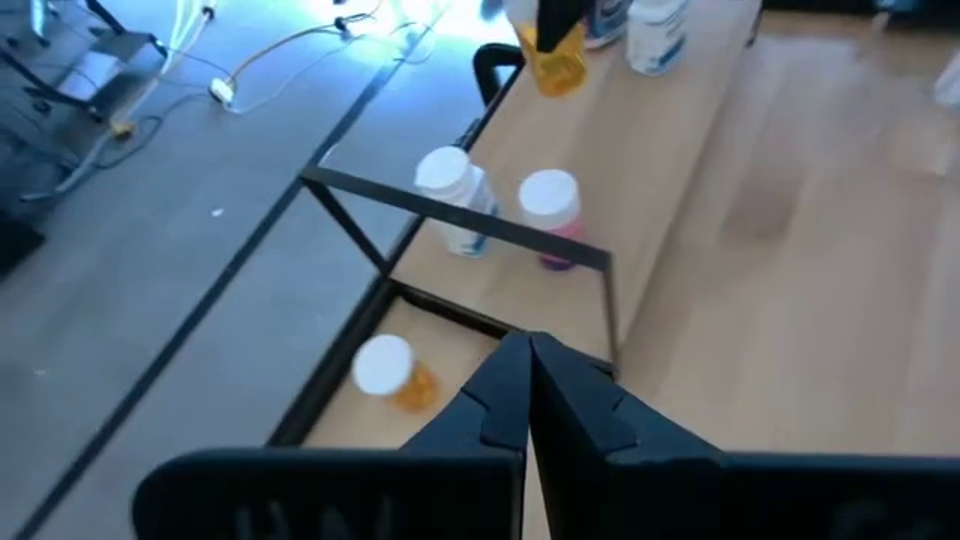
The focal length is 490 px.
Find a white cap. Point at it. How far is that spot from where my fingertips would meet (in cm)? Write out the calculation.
Where the fingertips would meet: pixel (528, 359), depth ≈ 11.0 cm
White cap: pixel (384, 354), depth ≈ 35.7 cm
Ahead = object depth - fingertip depth = 35.7 - 11.0 = 24.7 cm
Right of the fingertips ≈ -8.3 cm
Down from the fingertips ≈ 4.0 cm
Distance = √(ahead² + right² + down²) = √(24.7² + (-8.3)² + 4.0²) = 26.4 cm
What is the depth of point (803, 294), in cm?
36.4
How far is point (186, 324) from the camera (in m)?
1.584
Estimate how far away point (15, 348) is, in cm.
175.1
